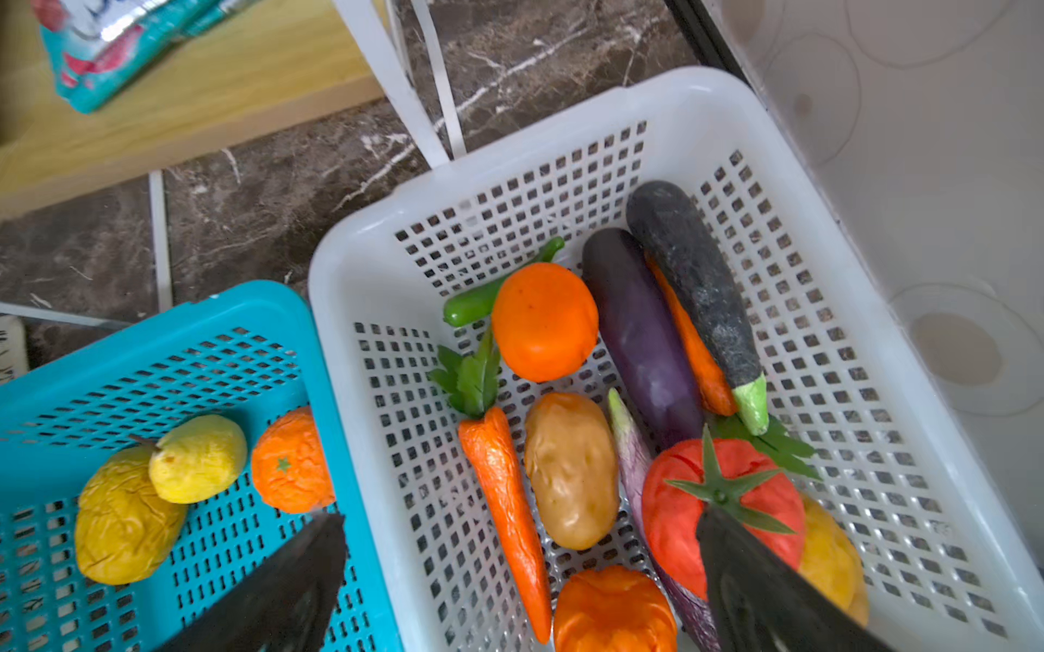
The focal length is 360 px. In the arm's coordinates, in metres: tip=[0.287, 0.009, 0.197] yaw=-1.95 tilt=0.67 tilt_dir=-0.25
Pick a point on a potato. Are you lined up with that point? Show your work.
Potato: at (570, 469)
Where the gripper would land if lowered vertically: (540, 456)
Error right in the image ≈ 0.019 m
Error up in the image ≈ -0.007 m
Image right, in the arm's axes = (cos(yaw), sin(yaw)) = (cos(-1.95), sin(-1.95)) = (-0.370, -0.929)
Image up, in the arm's axes = (-sin(yaw), cos(yaw)) = (0.929, -0.370)
Move = error right × image right + error up × image up = 0.019 × (-0.370, -0.929) + (-0.007) × (0.929, -0.370) = (-0.014, -0.015) m
Goal = tip + move = (0.287, 0.009) + (-0.014, -0.015) = (0.273, -0.006) m
Length of the move = √((-0.014)² + (-0.015)²) = 0.021 m
Lined up (within 0.02 m)? 0.021 ≥ 0.02, so no
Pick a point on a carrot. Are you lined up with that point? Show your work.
Carrot: at (493, 469)
Where the gripper would land if lowered vertically: (540, 456)
Error right in the image ≈ -0.030 m
Error up in the image ≈ -0.010 m
Image right, in the arm's axes = (cos(yaw), sin(yaw)) = (cos(-1.95), sin(-1.95)) = (-0.370, -0.929)
Image up, in the arm's axes = (-sin(yaw), cos(yaw)) = (0.929, -0.370)
Move = error right × image right + error up × image up = -0.030 × (-0.370, -0.929) + (-0.010) × (0.929, -0.370) = (0.002, 0.032) m
Goal = tip + move = (0.287, 0.009) + (0.002, 0.032) = (0.289, 0.041) m
Length of the move = √(0.002² + 0.032²) = 0.032 m
Lined up (within 0.02 m)? 0.032 ≥ 0.02, so no
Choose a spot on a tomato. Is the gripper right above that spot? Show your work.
Tomato: at (724, 496)
Where the gripper would land if lowered vertically: (540, 456)
Error right in the image ≈ 0.091 m
Error up in the image ≈ -0.012 m
Image right, in the arm's axes = (cos(yaw), sin(yaw)) = (cos(-1.95), sin(-1.95)) = (-0.370, -0.929)
Image up, in the arm's axes = (-sin(yaw), cos(yaw)) = (0.929, -0.370)
Move = error right × image right + error up × image up = 0.091 × (-0.370, -0.929) + (-0.012) × (0.929, -0.370) = (-0.045, -0.080) m
Goal = tip + move = (0.287, 0.009) + (-0.045, -0.080) = (0.242, -0.071) m
Length of the move = √((-0.045)² + (-0.080)²) = 0.092 m
Lined up (within 0.02 m)? 0.092 ≥ 0.02, so no
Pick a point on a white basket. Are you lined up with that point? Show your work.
White basket: at (396, 237)
Where the gripper would land if lowered vertically: (540, 456)
Error right in the image ≈ -0.083 m
Error up in the image ≈ 0.121 m
Image right, in the arm's axes = (cos(yaw), sin(yaw)) = (cos(-1.95), sin(-1.95)) = (-0.370, -0.929)
Image up, in the arm's axes = (-sin(yaw), cos(yaw)) = (0.929, -0.370)
Move = error right × image right + error up × image up = -0.083 × (-0.370, -0.929) + 0.121 × (0.929, -0.370) = (0.143, 0.032) m
Goal = tip + move = (0.287, 0.009) + (0.143, 0.032) = (0.430, 0.041) m
Length of the move = √(0.143² + 0.032²) = 0.147 m
Lined up (within 0.02 m)? 0.147 ≥ 0.02, so no
